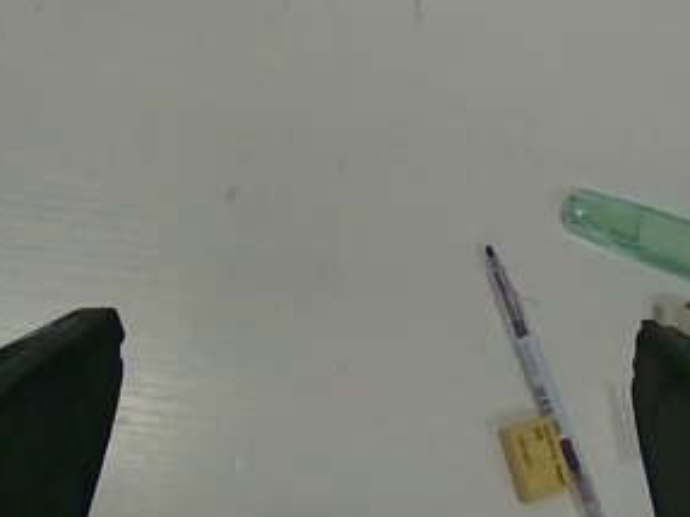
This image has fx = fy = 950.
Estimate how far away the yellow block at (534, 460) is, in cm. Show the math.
Physical size: about 3.2 cm
Opposite edges: (525, 421), (544, 496)
Size in pixels = sqrt((544 - 525)^2 + (496 - 421)^2) = 77 px
Distance = focal length * physical size / size in pixels = 950 * 3.2 / 77 = 39.5 cm
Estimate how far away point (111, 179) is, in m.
0.390
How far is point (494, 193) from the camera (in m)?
0.443
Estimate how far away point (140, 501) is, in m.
0.361
